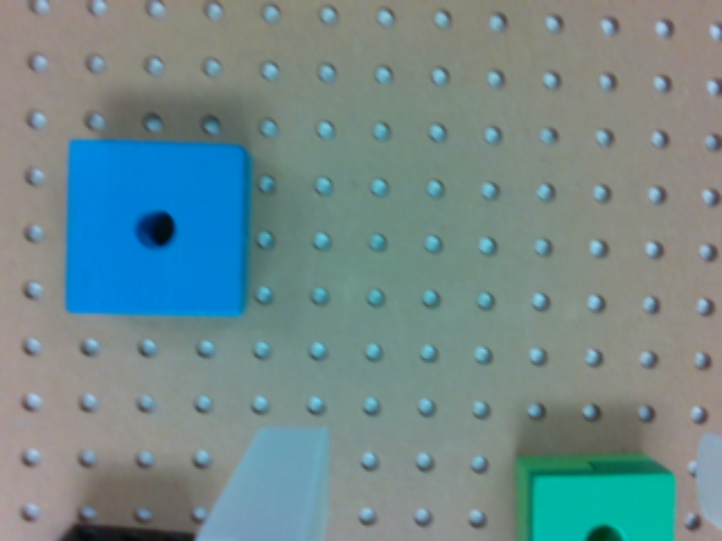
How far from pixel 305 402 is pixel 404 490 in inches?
2.41

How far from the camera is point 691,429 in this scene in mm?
324

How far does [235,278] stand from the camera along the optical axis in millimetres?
285

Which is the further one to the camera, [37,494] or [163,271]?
[37,494]

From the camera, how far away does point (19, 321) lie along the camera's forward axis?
12.27 inches

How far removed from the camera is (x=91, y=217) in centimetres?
28.2

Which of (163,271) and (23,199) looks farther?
(23,199)

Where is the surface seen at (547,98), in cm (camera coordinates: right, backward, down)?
(8.4, -31.6, -7.8)

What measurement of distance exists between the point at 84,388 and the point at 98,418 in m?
0.015

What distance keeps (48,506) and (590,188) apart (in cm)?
28.5

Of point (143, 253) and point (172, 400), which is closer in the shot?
point (143, 253)

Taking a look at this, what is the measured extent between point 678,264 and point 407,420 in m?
0.144

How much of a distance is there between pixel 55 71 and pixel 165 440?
17.2 centimetres

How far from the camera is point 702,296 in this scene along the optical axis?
32.2 cm

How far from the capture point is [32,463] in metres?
0.314

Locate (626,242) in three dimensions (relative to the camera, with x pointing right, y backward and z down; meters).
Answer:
(0.121, -0.319, -0.012)

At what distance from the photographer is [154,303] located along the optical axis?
0.283 metres

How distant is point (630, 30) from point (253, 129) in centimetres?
17.6

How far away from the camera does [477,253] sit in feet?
1.040

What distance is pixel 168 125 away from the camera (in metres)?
0.310

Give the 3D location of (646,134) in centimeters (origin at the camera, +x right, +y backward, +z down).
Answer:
(12.9, -31.8, -6.2)
